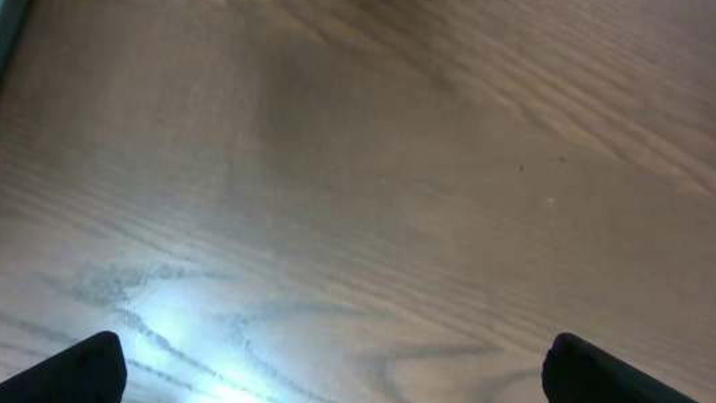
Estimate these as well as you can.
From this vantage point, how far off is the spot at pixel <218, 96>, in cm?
Roughly 30.6 cm
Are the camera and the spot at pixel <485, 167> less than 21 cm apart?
No
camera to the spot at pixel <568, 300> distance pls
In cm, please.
Roughly 37.7 cm
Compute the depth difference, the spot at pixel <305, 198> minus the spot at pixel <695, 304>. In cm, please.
Roughly -8.6 cm
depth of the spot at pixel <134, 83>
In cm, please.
Roughly 29.3 cm
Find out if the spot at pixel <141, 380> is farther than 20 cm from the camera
Yes
